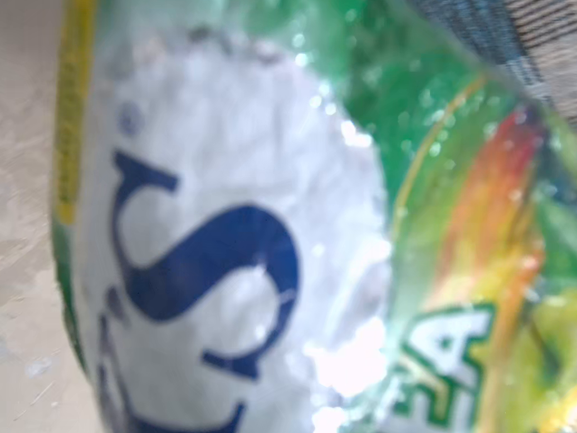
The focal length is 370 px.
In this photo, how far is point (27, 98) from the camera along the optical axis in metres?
0.318

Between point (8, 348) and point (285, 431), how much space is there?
1.082 feet

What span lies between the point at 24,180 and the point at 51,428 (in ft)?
0.661

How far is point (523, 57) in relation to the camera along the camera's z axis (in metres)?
0.612

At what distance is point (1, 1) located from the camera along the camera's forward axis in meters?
0.316

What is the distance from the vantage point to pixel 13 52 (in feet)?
1.037

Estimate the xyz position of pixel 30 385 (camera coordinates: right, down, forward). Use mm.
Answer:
(-217, 132, 286)

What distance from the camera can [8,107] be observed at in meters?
0.306

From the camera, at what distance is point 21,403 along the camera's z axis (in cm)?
27.9

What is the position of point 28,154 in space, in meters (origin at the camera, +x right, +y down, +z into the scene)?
(-0.229, -0.051, 0.312)

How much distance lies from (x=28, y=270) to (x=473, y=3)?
61.0cm

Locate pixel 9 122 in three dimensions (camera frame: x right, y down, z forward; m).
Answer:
(-0.240, -0.075, 0.305)

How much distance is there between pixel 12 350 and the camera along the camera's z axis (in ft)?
0.919

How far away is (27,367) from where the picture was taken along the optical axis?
28.6 centimetres

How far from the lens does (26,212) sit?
0.304m
